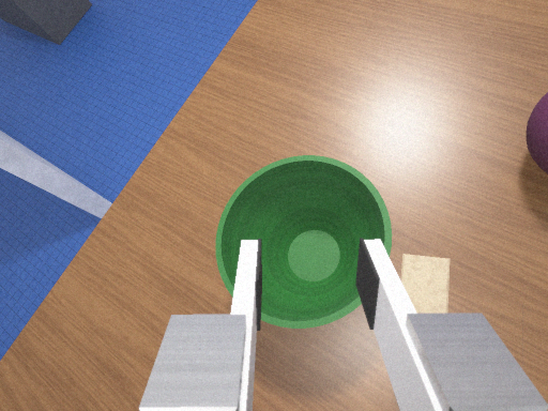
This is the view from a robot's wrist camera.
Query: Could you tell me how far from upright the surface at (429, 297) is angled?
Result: Approximately 90°
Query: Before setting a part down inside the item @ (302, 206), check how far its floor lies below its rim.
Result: Approximately 4.2 cm
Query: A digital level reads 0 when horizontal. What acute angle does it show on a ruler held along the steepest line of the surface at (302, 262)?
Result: Approximately 0°
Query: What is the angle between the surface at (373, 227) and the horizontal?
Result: Approximately 61°
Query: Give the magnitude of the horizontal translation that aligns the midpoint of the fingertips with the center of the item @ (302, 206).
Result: Approximately 4.1 cm
